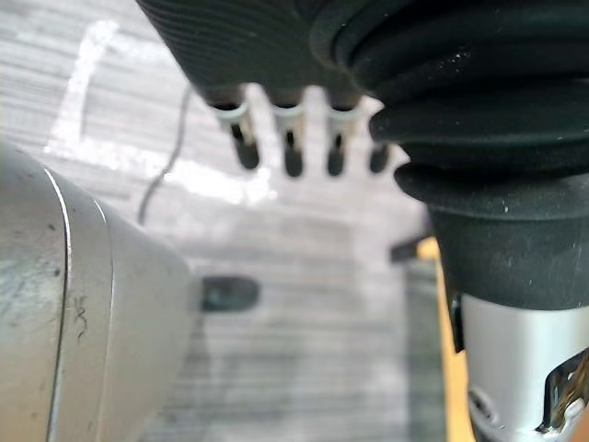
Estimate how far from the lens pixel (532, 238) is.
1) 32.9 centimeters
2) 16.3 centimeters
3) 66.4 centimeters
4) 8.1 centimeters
4
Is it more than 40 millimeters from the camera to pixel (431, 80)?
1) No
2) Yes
2
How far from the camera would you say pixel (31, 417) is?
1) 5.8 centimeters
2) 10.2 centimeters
2
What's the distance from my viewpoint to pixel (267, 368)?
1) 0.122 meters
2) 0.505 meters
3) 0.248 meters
2
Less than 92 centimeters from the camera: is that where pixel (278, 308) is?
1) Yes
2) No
1
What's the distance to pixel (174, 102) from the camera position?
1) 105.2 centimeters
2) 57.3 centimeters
2
